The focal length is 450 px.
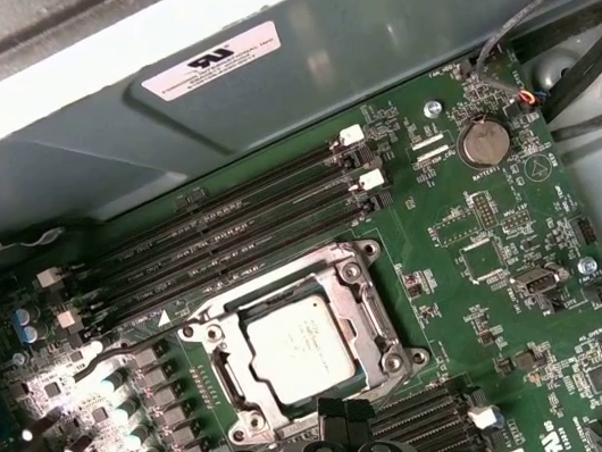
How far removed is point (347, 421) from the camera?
0.131 m

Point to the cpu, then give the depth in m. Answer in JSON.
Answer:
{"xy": [302, 349], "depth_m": 0.203}

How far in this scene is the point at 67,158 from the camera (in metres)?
0.124

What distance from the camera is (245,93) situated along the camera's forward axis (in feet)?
0.421

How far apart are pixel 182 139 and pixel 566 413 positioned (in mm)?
209

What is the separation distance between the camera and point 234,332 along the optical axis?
205 mm

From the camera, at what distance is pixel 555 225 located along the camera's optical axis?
201mm

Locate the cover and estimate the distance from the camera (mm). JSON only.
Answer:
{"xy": [379, 325], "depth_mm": 202}

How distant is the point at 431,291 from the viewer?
0.206 m

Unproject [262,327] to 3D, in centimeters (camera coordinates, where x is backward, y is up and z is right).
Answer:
(-20.4, -4.6, -1.7)

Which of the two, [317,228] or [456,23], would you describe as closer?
[456,23]

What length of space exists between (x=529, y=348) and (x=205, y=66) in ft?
0.623

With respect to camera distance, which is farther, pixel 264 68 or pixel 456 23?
pixel 456 23

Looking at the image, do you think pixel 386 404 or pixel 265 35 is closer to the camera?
pixel 265 35

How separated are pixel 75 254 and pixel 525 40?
0.784 ft

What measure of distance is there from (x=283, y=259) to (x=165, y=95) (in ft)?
0.378

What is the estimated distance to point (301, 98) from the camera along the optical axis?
16.2cm

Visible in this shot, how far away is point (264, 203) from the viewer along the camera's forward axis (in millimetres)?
207

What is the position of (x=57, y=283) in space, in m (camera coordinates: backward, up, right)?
(-0.206, -0.026, -0.111)
